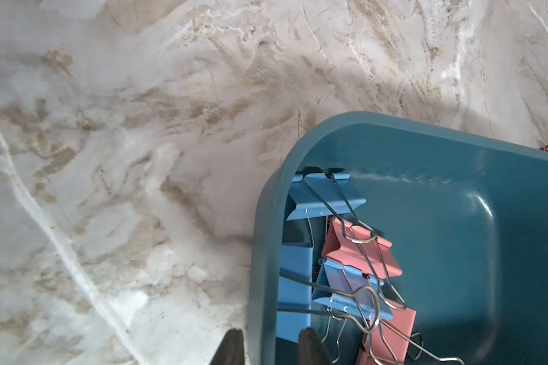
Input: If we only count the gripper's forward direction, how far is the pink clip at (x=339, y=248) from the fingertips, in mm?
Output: 72 mm
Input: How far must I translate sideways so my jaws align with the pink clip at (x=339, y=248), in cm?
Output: Right by 4.1 cm
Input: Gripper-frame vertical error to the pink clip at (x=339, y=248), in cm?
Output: Down by 2.1 cm
